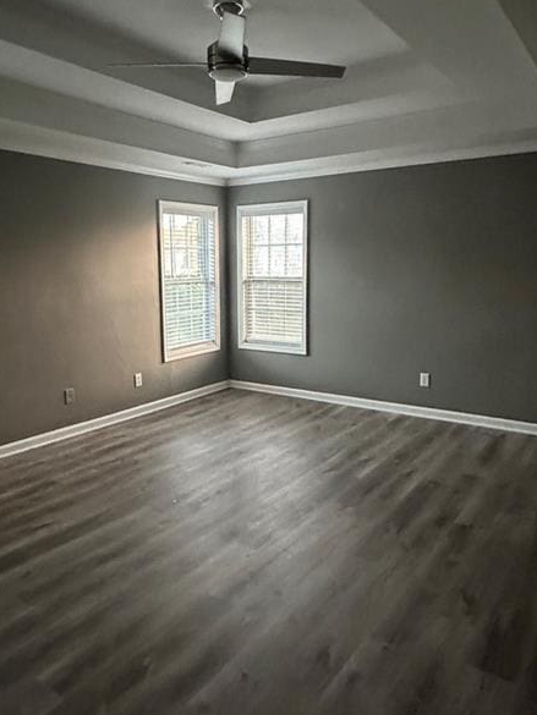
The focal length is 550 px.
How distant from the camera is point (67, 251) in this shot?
463 centimetres

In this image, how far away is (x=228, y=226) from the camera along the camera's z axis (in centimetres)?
631

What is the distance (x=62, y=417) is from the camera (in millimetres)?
4732

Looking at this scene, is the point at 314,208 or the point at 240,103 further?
the point at 314,208

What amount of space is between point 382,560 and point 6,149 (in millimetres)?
3857

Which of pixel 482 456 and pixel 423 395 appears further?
pixel 423 395

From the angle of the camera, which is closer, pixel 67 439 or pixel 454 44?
pixel 454 44

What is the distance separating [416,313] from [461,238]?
31.3 inches

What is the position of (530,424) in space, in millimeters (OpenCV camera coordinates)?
(2283, 583, 4893)

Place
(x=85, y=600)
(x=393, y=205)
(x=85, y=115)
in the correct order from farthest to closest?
(x=393, y=205), (x=85, y=115), (x=85, y=600)

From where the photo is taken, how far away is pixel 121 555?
2.89 metres

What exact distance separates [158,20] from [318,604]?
301 centimetres

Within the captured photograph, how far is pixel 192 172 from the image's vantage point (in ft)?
18.0

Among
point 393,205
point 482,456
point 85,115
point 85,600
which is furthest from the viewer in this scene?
point 393,205

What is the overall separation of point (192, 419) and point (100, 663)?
326 centimetres

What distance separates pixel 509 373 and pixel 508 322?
0.46 m

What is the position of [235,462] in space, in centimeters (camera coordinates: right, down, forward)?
(-26, 80, 422)

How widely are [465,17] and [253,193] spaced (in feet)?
12.8

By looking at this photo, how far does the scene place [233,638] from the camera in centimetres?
228

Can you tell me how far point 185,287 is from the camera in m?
5.92

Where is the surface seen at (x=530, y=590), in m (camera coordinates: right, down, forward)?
(1.21, 1.08, 2.62)

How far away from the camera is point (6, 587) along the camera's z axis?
260 cm

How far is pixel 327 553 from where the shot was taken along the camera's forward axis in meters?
2.93
